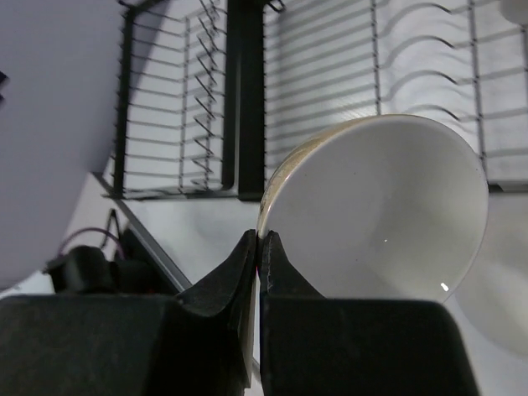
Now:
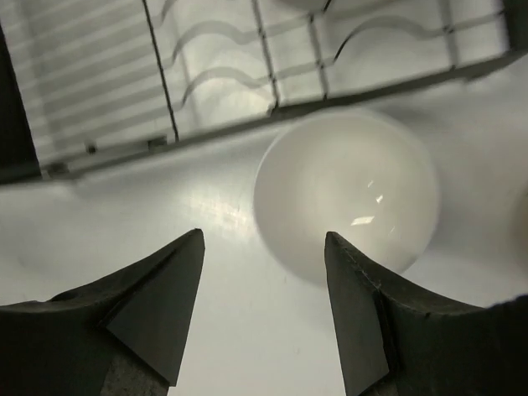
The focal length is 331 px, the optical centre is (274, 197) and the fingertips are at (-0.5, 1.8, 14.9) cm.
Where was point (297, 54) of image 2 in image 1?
[509, 98]
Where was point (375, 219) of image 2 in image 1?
out of view
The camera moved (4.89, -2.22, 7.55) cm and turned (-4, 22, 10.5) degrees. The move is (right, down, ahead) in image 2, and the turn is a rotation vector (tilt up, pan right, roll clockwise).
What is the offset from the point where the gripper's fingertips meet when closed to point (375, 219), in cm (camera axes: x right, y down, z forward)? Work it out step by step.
In image 1: out of view, so can't triangulate
Depth ≈ 26.7 cm
Right of the camera = (x - centre x) · depth / focal length = (375 - 274) · 26.7 / 331 = 8.1 cm
Down from the camera = (y - centre y) · depth / focal length = (219 - 197) · 26.7 / 331 = 1.8 cm
From the fingertips = (right, down, depth) - fingertips = (8.1, 1.8, 26.7) - (-0.5, 1.8, 14.9) = (8.6, 0.0, 11.8) cm
Between the fingers? no
